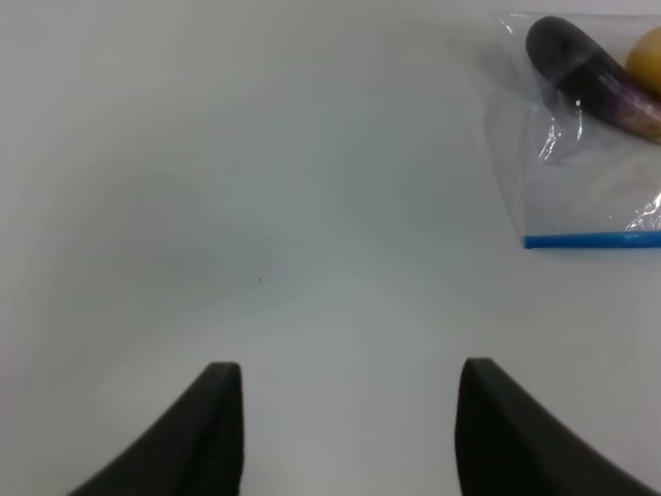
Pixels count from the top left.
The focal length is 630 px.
Tell me the distance from the camera to the spot at column 239, row 235. (Unit: centimeters) Reply in plain English. The estimated depth of the spot at column 239, row 235 from the camera is 47.1cm.
From where this photo was taken, how far away is the spot at column 622, row 427 (centimeters)? Reply in plain English. The spot at column 622, row 427 lies at roughly 39.6cm from the camera.
Tell me the distance from the camera to the spot at column 411, row 416. (Unit: centimeters) Reply in plain English. The image puts the spot at column 411, row 416 at a depth of 39.2cm.
The spot at column 469, row 27 from the spot at column 631, row 248, distance (centimeters)? Reply in plain English. As the crow flies, the spot at column 469, row 27 to the spot at column 631, row 248 is 28.3cm.
distance from the spot at column 411, row 416 to the spot at column 621, row 197 (centimeters)? Reply in plain English. The Euclidean distance from the spot at column 411, row 416 to the spot at column 621, row 197 measures 26.9cm.
